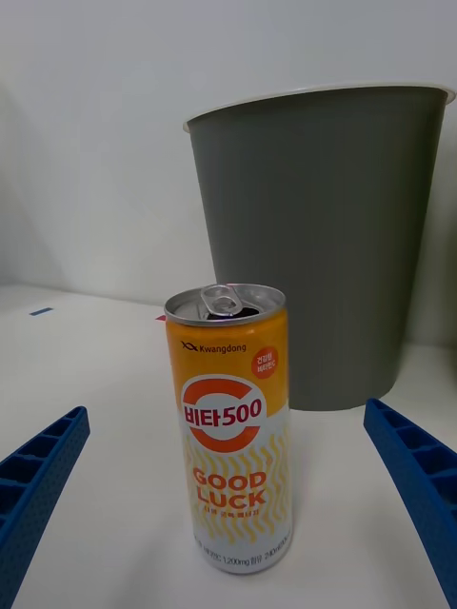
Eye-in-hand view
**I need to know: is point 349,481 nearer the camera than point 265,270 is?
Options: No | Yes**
Yes

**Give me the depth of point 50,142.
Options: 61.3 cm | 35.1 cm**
61.3 cm

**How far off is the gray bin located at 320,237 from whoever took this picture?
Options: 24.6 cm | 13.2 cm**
24.6 cm

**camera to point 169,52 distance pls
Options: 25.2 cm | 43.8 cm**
43.8 cm

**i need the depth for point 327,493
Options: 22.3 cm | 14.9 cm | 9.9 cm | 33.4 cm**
22.3 cm

